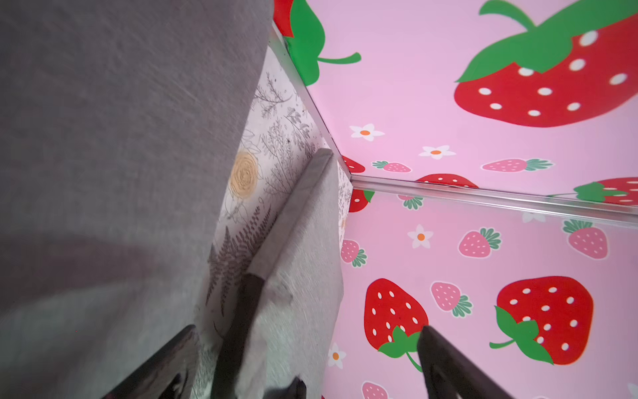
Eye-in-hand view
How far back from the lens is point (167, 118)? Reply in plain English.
The range from the camera to point (167, 118) is 9.5 centimetres.
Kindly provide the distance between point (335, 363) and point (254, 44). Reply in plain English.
Point (254, 44) lies at a distance from point (335, 363) of about 72.4 centimetres.
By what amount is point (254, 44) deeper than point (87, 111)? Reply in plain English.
The depth gap between point (87, 111) and the farther point (254, 44) is 6.8 centimetres.
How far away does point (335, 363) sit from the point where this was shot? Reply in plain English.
The range from the camera to point (335, 363) is 63.5 centimetres.
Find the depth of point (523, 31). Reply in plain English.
Point (523, 31) appears at a camera distance of 18.8 centimetres.
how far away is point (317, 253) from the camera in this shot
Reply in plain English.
The range from the camera to point (317, 253) is 26.2 centimetres.
